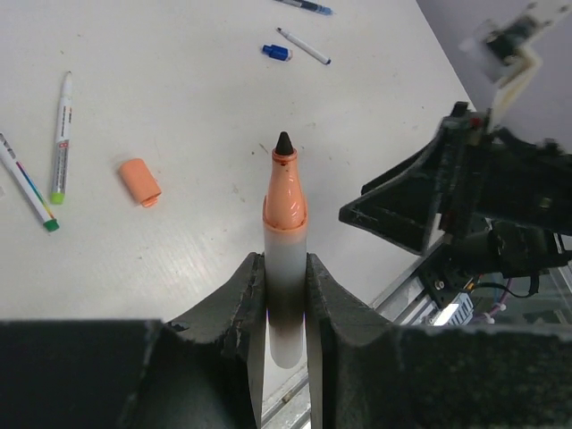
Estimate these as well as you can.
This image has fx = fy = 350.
Width-wise, the orange cap at (134, 172) comes in at 0.023 m.
The direct distance between the orange cap at (134, 172) and the black cap at (284, 147) works out to 0.265 m.
Comparing the blue cap at (274, 51) and the pen at (64, 109), the more distant object is the blue cap.
Along the camera's viewing axis, the black cap at (284, 147) is 0.100 m out.
